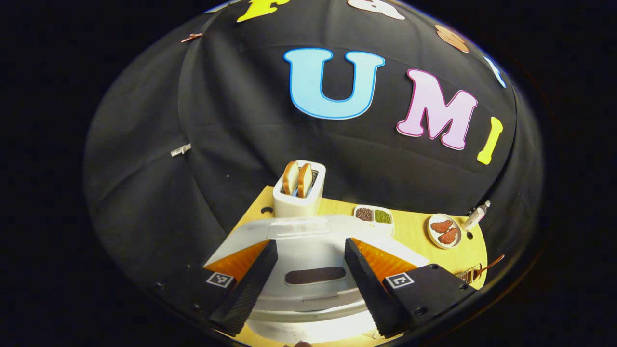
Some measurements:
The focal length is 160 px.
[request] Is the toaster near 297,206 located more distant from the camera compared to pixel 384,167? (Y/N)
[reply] N
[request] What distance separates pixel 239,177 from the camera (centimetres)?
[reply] 69.6cm
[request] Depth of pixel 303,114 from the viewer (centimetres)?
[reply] 49.3cm
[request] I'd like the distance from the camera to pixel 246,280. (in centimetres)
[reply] 7.3cm
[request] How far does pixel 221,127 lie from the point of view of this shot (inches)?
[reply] 21.5in
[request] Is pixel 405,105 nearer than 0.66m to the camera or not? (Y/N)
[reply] Y
